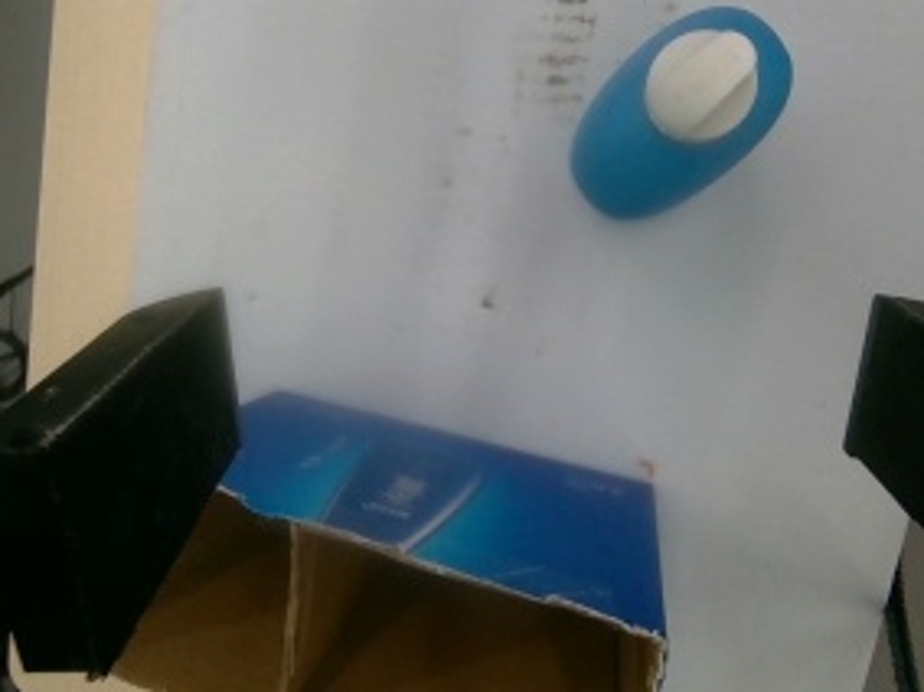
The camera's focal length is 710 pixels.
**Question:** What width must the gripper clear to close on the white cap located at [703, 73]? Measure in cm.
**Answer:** 3 centimeters

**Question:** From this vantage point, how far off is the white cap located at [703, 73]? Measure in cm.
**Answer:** 21 centimeters

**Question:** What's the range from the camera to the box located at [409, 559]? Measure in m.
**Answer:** 0.28 meters

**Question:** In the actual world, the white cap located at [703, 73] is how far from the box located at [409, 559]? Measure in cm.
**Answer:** 21 centimeters

